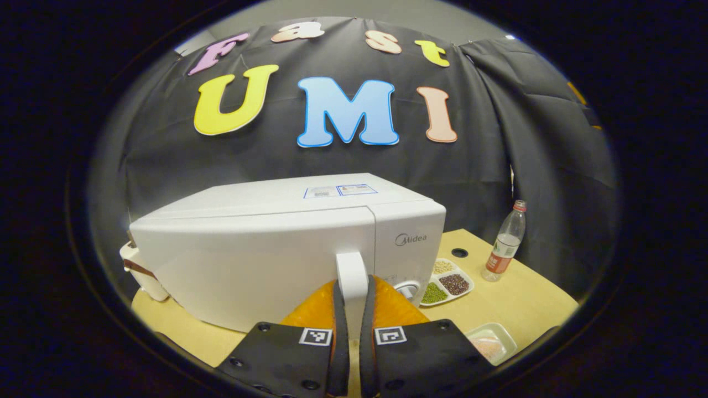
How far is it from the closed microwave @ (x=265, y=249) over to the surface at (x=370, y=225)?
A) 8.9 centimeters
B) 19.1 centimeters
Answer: A)
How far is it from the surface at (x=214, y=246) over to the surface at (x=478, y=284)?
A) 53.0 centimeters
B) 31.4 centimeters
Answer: A)
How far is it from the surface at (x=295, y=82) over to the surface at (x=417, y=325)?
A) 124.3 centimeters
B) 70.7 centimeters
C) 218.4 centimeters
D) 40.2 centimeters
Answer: B)
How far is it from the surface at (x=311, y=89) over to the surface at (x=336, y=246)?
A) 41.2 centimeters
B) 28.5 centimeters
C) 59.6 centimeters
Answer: C)
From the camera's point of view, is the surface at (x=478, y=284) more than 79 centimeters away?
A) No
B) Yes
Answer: A)
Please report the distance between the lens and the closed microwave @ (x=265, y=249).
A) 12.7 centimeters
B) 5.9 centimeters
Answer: A)
